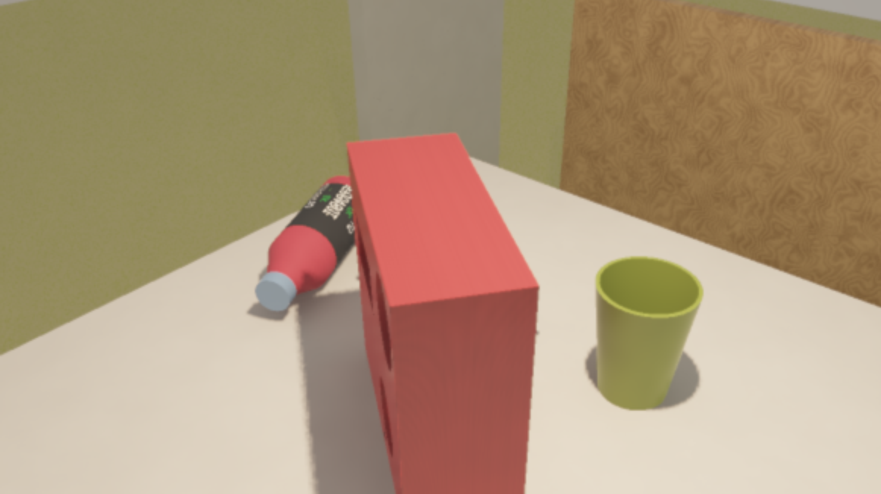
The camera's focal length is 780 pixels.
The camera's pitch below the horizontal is 32 degrees.
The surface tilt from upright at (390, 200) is 90 degrees.
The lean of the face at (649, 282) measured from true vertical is 7 degrees.
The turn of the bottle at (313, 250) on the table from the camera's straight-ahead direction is 17 degrees.
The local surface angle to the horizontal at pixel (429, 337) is 90 degrees.
